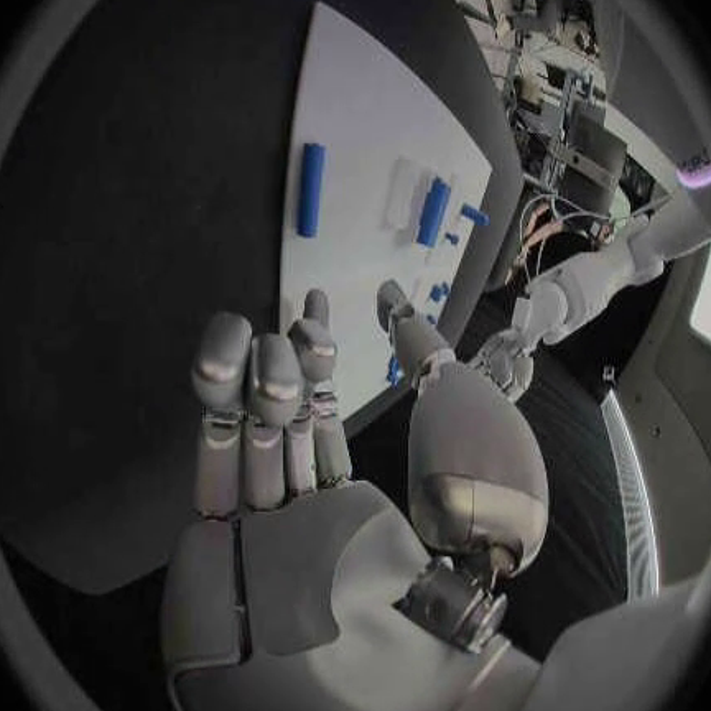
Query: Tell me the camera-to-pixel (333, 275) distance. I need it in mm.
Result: 200
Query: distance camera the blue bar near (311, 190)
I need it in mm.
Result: 123
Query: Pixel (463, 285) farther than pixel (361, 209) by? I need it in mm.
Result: 333
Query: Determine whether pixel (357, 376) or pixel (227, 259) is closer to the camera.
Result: pixel (227, 259)
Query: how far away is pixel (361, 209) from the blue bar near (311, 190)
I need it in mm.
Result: 70
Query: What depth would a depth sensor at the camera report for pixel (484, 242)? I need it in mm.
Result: 487
